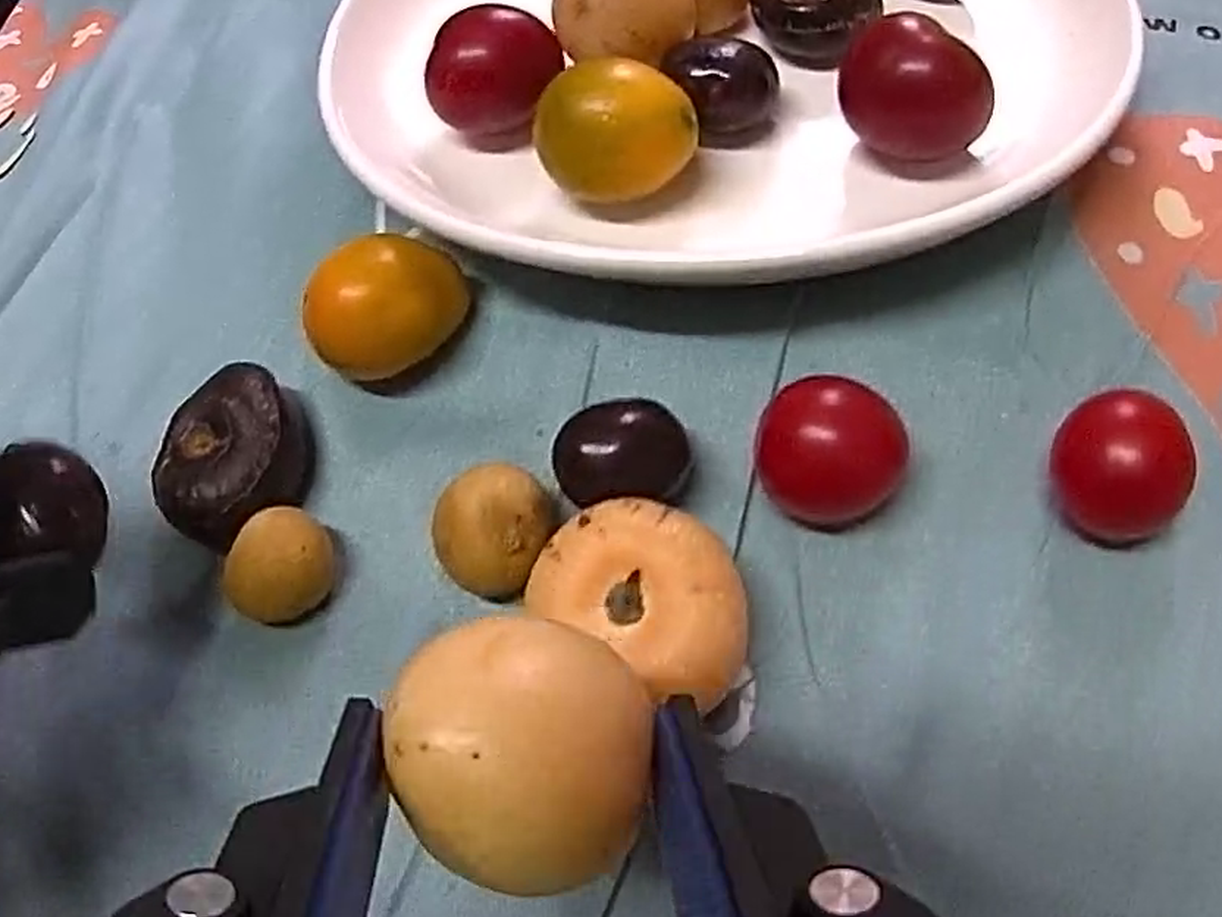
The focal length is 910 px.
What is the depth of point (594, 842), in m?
0.103
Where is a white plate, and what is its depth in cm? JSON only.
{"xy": [802, 202], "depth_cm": 21.7}
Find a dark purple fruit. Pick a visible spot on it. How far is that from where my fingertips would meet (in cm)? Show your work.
Where the fingertips would meet: at (533, 745), depth ≈ 12.9 cm
Dark purple fruit: at (623, 447), depth ≈ 18.5 cm
Ahead = object depth - fingertip depth = 18.5 - 12.9 = 5.6 cm
Right of the fingertips ≈ 1.9 cm
Down from the fingertips ≈ -4.6 cm
Distance = sqrt(ahead^2 + right^2 + down^2) = sqrt(5.6^2 + 1.9^2 + (-4.6)^2) = 7.5 cm
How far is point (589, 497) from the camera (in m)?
0.189
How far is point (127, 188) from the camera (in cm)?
31.6
